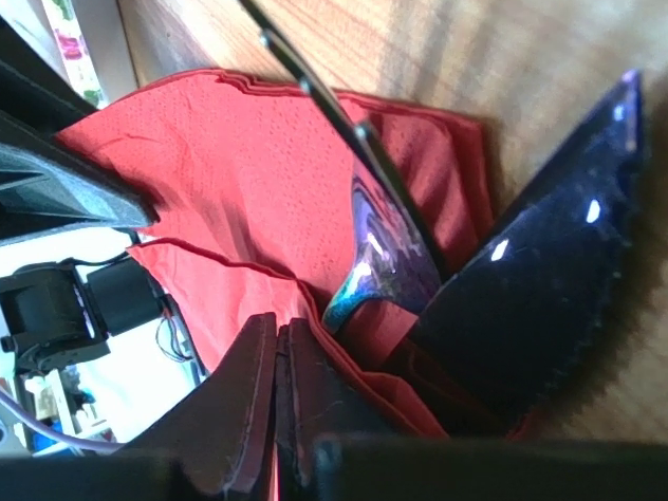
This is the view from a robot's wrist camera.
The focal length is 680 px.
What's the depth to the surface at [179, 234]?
It's about 19.1 centimeters away.
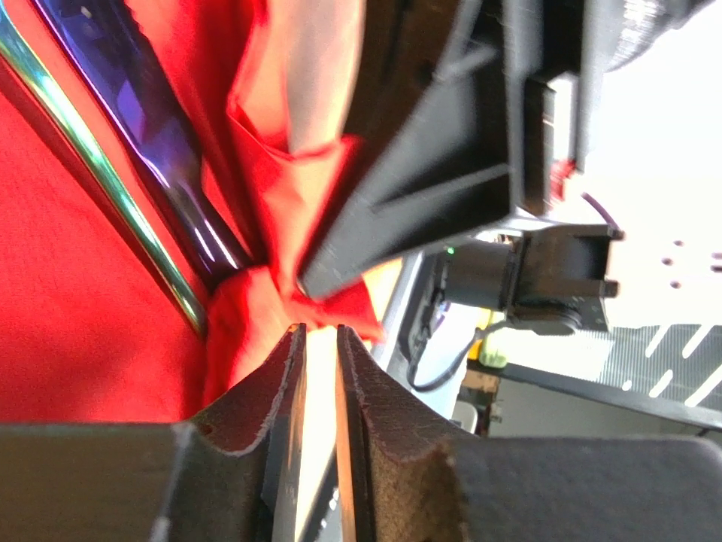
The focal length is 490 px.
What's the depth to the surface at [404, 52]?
It's about 14.3 centimeters away.
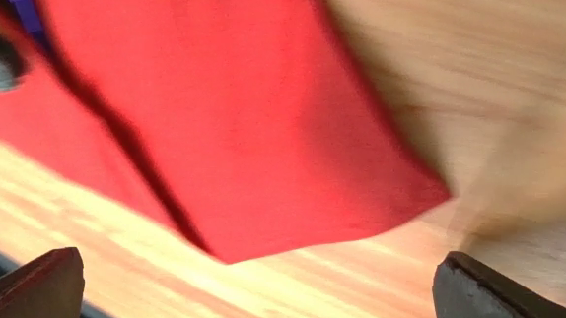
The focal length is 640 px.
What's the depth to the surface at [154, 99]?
It's about 17.7 centimeters away.
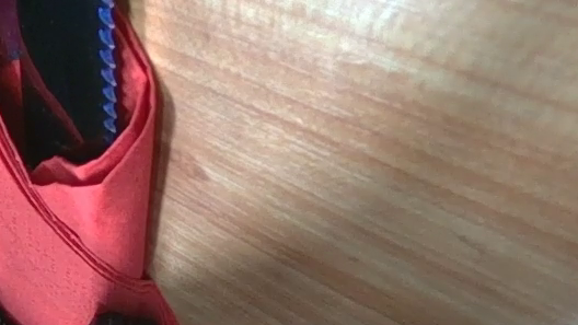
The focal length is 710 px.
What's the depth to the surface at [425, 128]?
It's about 7.1 centimeters away.
